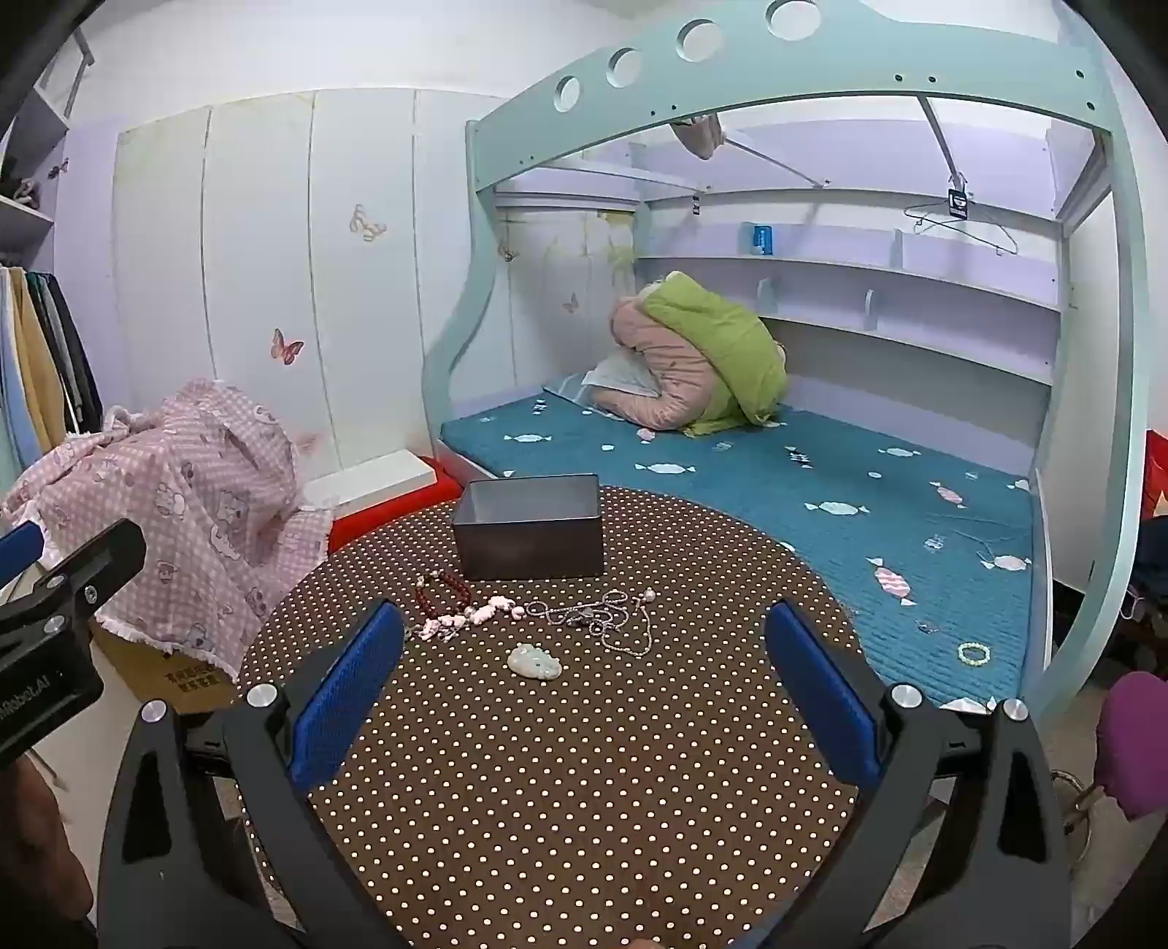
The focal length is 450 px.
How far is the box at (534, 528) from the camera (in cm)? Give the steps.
Physical span ≈ 13.9 cm
Opposite edges: (454, 533), (601, 525)
Span in the image = √((601 − 454)² + (533 − 525)²) = 147 px
Depth = focal length × physical span / span in the image = 450 × 13.9 / 147 = 42.6 cm
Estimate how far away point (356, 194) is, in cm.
120.8
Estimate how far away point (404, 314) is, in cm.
149.7
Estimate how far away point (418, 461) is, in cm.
152.0
